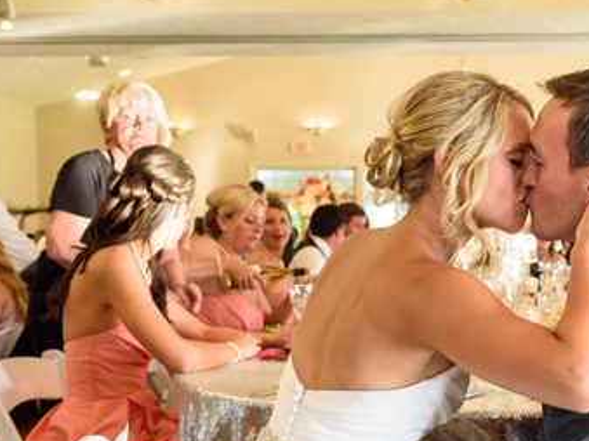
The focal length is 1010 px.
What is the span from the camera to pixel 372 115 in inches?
525

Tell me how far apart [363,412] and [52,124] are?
12754 millimetres

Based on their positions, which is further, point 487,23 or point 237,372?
point 487,23

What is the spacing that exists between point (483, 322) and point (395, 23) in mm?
6166

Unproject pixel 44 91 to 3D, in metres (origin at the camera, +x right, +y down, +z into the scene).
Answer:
(-3.00, -1.55, 13.17)

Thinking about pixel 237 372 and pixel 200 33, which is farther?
pixel 200 33

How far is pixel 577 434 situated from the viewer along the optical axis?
4.28ft

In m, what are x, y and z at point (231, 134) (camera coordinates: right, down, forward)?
(-0.79, -1.12, 13.84)

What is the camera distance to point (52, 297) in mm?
2905

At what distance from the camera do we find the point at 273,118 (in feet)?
45.0

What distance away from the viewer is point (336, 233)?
19.5 ft

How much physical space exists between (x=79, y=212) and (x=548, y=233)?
8.00 ft

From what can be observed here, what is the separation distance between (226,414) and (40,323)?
7.35ft

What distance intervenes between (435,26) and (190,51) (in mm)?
1814

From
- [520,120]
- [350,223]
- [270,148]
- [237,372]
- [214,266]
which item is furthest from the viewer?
[270,148]

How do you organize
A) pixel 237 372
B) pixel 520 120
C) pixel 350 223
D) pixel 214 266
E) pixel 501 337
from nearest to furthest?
pixel 501 337
pixel 520 120
pixel 237 372
pixel 214 266
pixel 350 223

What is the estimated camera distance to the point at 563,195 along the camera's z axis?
1545 millimetres

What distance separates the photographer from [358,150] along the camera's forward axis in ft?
43.7

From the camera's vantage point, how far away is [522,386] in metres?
1.31

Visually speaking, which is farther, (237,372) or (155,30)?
(155,30)

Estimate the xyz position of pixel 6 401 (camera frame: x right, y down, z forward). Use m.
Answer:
(-0.69, 0.45, 2.55)

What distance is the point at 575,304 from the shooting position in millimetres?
1285

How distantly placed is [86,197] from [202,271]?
658 mm
